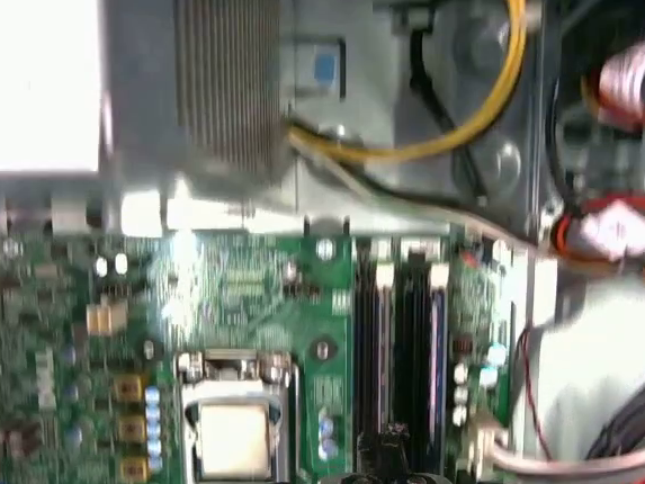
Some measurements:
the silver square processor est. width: 1 inch
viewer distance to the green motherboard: 7 inches
